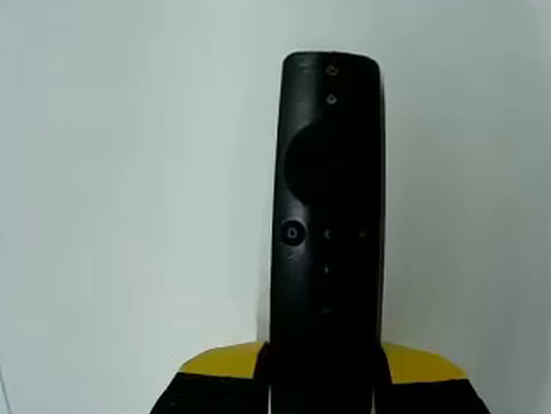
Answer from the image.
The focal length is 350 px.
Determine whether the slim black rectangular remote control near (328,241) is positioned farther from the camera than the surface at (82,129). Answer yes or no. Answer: no
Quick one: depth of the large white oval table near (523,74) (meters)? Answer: approx. 0.128 meters
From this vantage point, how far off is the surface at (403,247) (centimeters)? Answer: approx. 13.1 centimeters
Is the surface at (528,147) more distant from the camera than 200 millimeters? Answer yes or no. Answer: no
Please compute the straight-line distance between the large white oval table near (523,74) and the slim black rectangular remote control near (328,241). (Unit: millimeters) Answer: approx. 125 millimeters
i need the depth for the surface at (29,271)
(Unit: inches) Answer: approx. 6.0 inches
